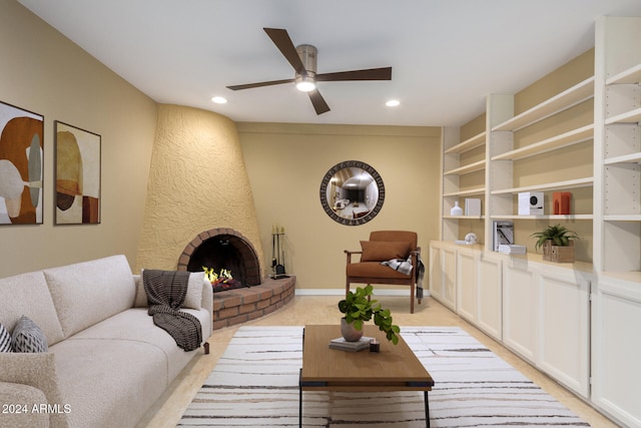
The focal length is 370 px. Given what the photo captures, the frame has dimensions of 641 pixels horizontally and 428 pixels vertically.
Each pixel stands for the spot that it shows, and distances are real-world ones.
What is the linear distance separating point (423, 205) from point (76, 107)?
446cm

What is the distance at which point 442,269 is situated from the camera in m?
5.04

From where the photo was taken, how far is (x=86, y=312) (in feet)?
7.76

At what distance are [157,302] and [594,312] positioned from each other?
3.01 meters

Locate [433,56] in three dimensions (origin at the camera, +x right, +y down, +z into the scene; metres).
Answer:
(0.94, -1.31, 3.12)

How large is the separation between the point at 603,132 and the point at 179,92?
12.6 feet

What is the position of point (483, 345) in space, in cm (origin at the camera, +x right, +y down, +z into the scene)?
(149, 120, 342)

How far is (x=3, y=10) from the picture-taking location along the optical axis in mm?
2301

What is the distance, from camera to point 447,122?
5.31m

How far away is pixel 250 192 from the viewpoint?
5.33 meters

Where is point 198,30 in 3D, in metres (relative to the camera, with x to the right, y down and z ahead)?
(-0.89, -1.33, 2.71)

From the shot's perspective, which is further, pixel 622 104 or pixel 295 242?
pixel 295 242

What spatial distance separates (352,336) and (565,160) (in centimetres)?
247

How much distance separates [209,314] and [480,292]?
268 centimetres

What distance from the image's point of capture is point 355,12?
2467 mm

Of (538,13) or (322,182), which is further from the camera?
(322,182)

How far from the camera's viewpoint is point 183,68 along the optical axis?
3406 millimetres

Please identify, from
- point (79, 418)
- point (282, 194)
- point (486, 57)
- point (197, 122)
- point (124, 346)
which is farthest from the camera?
point (282, 194)

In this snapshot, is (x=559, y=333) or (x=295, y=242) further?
(x=295, y=242)

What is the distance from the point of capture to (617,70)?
240cm

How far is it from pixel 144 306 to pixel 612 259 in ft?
11.0

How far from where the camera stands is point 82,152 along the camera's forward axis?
3137 mm

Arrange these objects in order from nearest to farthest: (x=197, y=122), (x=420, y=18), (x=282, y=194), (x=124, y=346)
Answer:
(x=124, y=346) < (x=420, y=18) < (x=197, y=122) < (x=282, y=194)
